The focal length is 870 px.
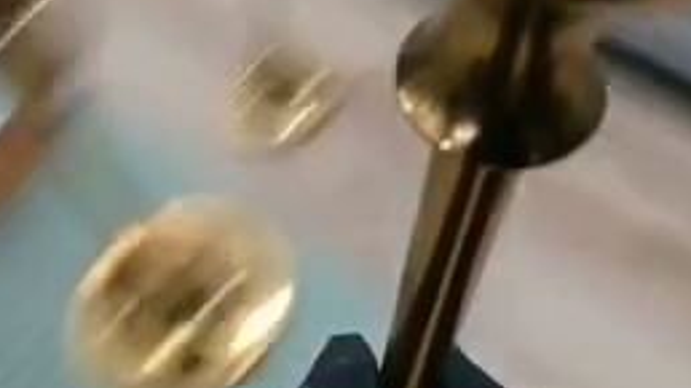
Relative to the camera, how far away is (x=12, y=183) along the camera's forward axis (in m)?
0.294

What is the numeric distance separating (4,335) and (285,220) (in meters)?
0.209

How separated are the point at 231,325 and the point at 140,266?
38 mm

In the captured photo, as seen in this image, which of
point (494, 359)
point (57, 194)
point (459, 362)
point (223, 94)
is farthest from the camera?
point (223, 94)

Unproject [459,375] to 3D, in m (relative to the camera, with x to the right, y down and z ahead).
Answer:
(0.012, 0.019, 0.091)

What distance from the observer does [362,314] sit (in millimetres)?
280

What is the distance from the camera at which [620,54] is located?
1.652ft

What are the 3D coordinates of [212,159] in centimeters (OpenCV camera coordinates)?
(-7.6, -2.0, 49.5)

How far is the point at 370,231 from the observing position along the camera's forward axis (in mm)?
467

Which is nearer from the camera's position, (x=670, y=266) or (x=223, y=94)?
(x=670, y=266)

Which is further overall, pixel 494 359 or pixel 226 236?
pixel 494 359

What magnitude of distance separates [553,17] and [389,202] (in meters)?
0.410

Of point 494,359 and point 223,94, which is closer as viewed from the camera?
point 494,359

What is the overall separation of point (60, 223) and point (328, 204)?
0.644 ft

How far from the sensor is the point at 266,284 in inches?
11.12

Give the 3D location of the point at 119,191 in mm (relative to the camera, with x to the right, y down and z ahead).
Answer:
(-81, -1, 308)

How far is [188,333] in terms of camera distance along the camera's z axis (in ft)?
0.886

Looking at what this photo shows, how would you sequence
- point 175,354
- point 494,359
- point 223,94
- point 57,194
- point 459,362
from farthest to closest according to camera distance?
point 223,94 > point 494,359 > point 57,194 > point 175,354 > point 459,362

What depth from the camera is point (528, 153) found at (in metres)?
0.073

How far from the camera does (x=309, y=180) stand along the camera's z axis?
485 mm

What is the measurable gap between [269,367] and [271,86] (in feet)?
0.881

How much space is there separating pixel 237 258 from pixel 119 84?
0.276 metres

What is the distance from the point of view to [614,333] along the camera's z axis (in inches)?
17.00
